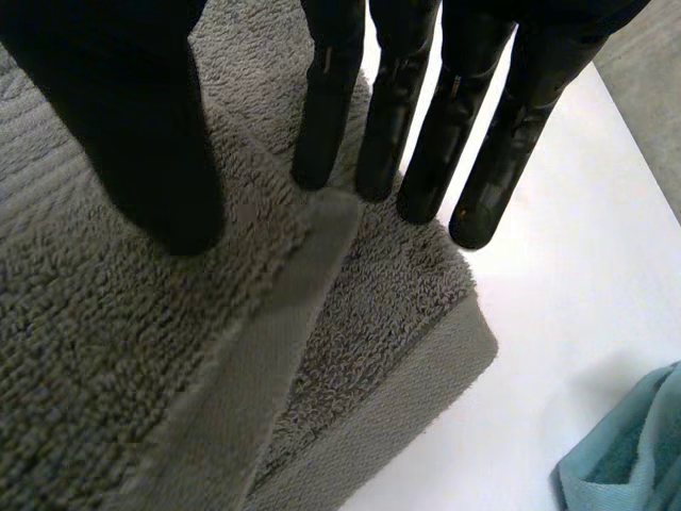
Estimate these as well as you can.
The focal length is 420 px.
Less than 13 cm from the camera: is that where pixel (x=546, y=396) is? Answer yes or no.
no
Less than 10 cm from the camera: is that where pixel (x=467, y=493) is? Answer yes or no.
no
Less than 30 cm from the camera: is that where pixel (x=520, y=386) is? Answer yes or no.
yes
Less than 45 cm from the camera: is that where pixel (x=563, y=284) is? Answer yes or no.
yes
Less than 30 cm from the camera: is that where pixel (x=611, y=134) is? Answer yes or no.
no
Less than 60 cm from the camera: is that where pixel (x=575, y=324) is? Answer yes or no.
yes
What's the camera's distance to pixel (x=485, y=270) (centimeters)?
around 21.7 cm
